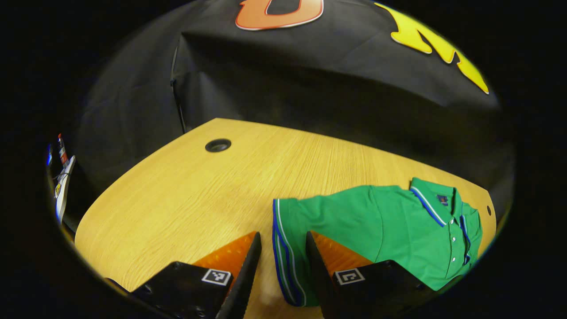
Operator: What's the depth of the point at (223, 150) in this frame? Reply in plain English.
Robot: Looking through the camera, the point at (223, 150) is about 25.7 cm away.
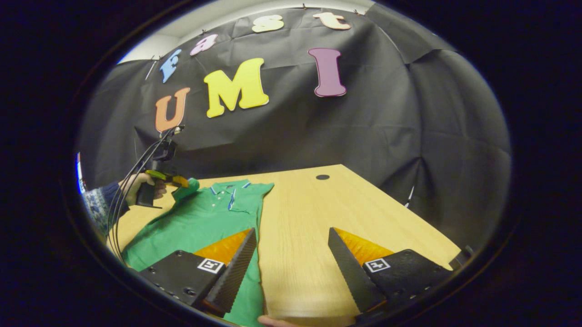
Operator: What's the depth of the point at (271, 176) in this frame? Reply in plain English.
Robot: Looking through the camera, the point at (271, 176) is about 63.0 cm away.
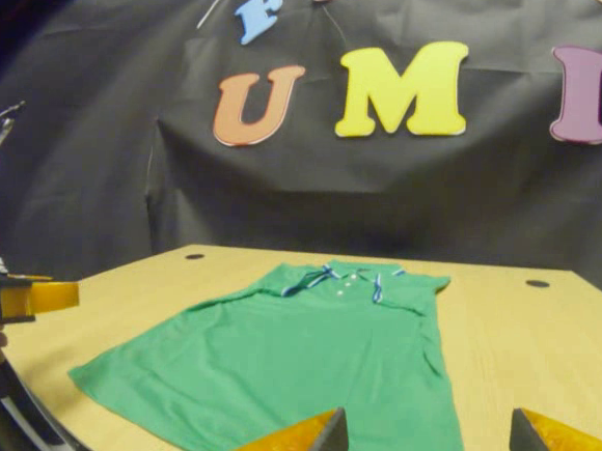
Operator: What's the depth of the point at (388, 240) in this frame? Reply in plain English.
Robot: Looking through the camera, the point at (388, 240) is about 83.5 cm away.
